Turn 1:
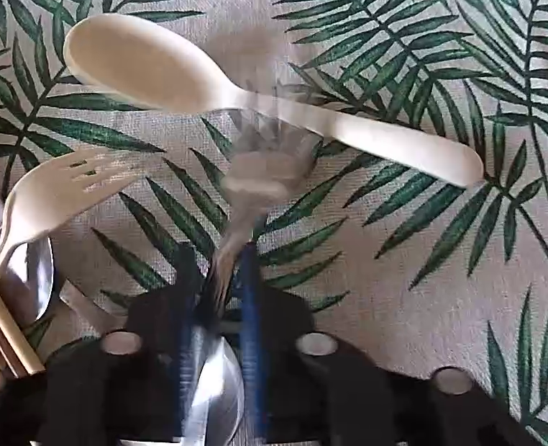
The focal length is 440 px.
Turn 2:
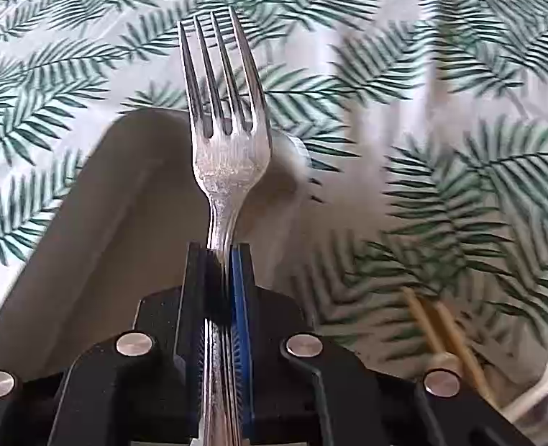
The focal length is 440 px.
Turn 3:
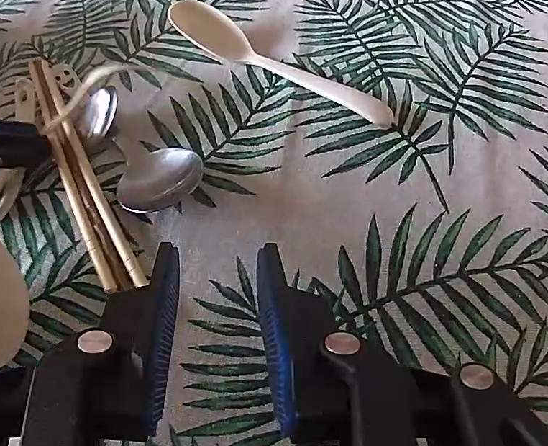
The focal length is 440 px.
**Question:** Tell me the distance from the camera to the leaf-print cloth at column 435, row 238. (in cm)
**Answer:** 19.0 cm

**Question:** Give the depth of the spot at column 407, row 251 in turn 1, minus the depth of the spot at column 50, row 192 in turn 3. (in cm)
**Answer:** -7.1 cm

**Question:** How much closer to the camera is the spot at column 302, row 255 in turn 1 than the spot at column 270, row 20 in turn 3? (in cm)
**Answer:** 13.3 cm

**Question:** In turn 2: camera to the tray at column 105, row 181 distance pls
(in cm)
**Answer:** 24.9 cm

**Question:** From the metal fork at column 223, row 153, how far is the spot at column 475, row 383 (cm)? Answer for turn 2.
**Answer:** 17.4 cm

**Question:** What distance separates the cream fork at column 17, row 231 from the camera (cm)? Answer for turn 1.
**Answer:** 11.8 cm

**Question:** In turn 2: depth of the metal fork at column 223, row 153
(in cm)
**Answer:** 13.7 cm

